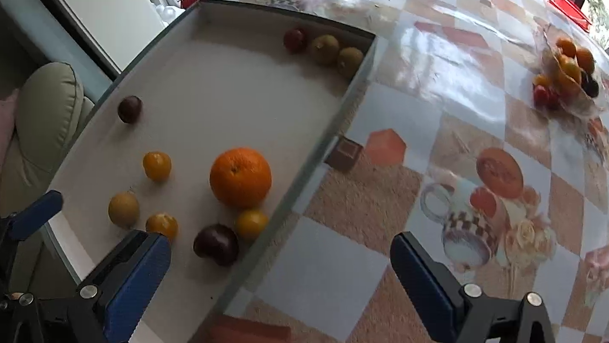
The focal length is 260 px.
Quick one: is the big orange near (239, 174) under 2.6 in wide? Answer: yes
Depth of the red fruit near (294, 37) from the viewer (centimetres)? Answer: 21.9 cm
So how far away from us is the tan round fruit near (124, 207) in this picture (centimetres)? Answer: 16.7 cm
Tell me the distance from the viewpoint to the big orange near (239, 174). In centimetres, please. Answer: 15.2 cm
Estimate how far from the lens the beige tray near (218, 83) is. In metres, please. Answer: 0.231 m
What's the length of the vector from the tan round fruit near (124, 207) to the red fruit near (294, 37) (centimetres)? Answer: 20.1 cm
